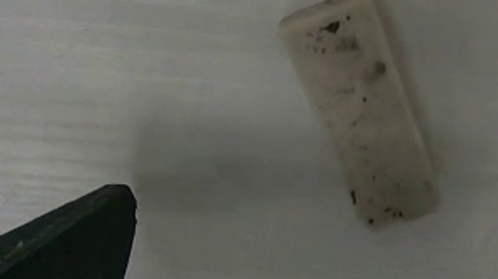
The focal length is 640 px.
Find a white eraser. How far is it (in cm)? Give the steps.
Position in the image: (361, 111)
Opposite edges: (324, 2), (397, 220)
Size in pixels = √((397 - 324)² + (220 - 2)²) = 230 px
Actual size ≈ 5.3 cm
Distance from the camera = focal length · actual size / size in pixels = 640 · 5.3 / 230 = 14.7 cm
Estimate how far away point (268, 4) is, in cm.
13.8
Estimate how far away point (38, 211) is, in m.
0.15
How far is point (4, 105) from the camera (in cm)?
14.4
